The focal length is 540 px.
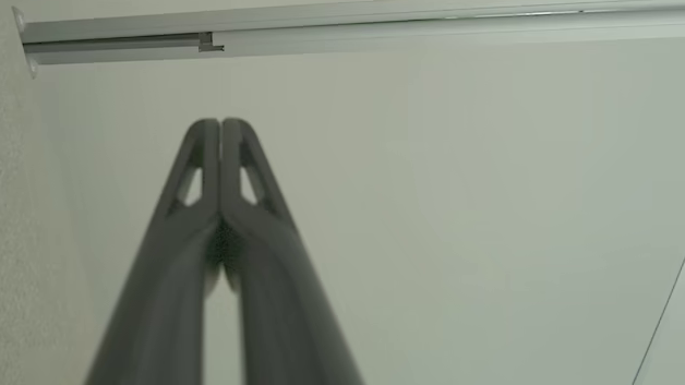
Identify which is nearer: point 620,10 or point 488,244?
point 620,10

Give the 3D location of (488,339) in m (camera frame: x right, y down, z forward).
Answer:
(0.246, 0.253, 1.068)

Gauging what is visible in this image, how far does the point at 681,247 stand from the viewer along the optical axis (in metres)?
0.99

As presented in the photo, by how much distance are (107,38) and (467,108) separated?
51.0cm

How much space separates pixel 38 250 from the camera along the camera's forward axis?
0.36m

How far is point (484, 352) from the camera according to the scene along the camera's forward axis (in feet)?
3.56

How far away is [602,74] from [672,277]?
0.42 m

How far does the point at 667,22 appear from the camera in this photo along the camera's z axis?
75.5 centimetres

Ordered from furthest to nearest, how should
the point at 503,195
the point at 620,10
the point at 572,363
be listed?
the point at 572,363 → the point at 503,195 → the point at 620,10

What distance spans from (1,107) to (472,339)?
92.6 centimetres

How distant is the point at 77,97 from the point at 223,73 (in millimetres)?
213

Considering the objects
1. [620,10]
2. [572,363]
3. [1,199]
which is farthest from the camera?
[572,363]

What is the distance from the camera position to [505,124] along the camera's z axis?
821 millimetres

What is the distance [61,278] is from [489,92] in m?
0.61

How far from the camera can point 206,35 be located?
67.2 centimetres

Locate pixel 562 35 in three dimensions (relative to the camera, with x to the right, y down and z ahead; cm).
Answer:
(28.5, -20.8, 74.6)

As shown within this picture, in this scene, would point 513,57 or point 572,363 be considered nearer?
point 513,57

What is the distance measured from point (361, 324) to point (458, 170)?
1.102ft

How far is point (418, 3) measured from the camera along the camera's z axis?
2.266 ft

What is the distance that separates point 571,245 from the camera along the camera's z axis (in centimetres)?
96.6

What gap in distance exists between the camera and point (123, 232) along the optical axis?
0.84m

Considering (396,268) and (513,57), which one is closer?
(513,57)

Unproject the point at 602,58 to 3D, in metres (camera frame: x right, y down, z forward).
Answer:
(0.347, -0.184, 0.783)
